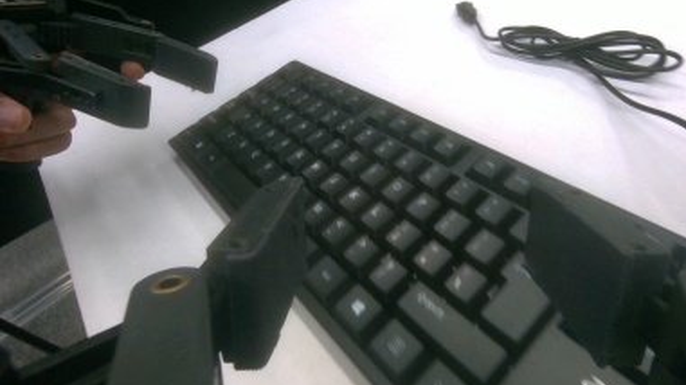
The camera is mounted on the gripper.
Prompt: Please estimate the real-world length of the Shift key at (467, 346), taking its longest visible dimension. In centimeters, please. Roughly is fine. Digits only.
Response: 4

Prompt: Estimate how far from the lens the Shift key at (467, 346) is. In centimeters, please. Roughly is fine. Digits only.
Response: 14

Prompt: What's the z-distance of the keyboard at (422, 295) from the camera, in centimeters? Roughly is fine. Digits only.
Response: 16

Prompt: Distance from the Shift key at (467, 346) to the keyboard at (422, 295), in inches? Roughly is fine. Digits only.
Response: 1

